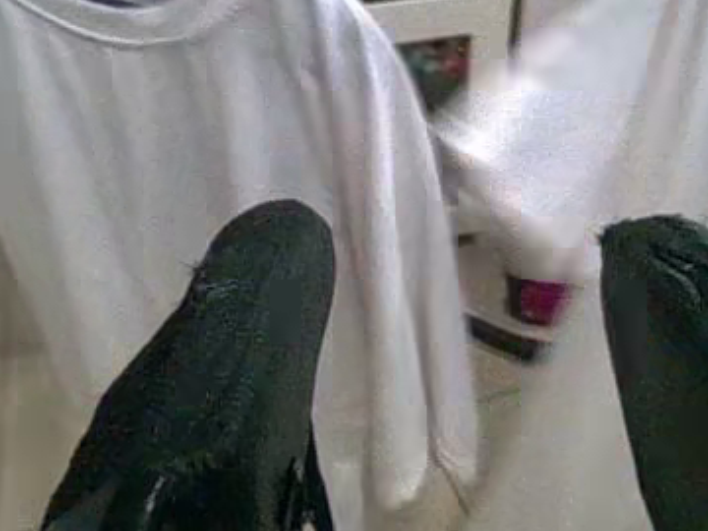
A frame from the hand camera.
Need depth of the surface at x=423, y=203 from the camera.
40.4 cm
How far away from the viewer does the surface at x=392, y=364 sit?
46.4 cm
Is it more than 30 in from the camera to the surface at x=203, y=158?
No
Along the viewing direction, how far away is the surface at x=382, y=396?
48.0 cm
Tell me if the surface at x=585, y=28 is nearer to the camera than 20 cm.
No
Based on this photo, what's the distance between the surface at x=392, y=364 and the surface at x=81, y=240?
20.5 cm
